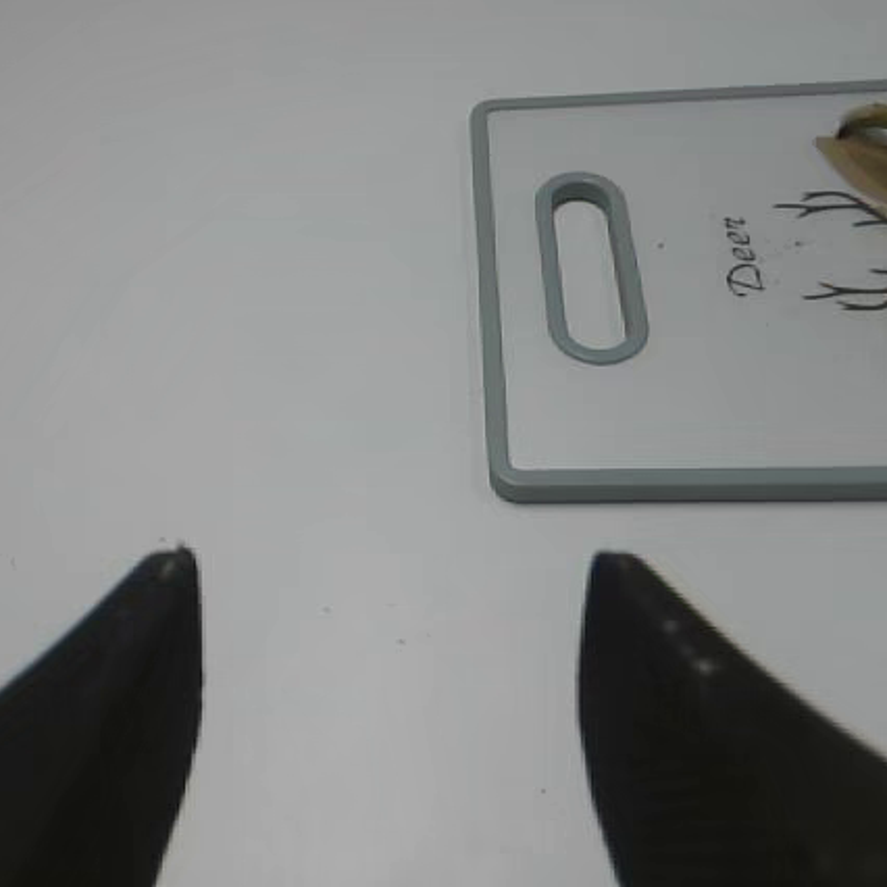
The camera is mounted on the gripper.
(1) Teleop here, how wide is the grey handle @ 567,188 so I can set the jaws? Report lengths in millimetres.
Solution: 41 mm
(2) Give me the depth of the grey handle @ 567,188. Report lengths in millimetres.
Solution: 474 mm
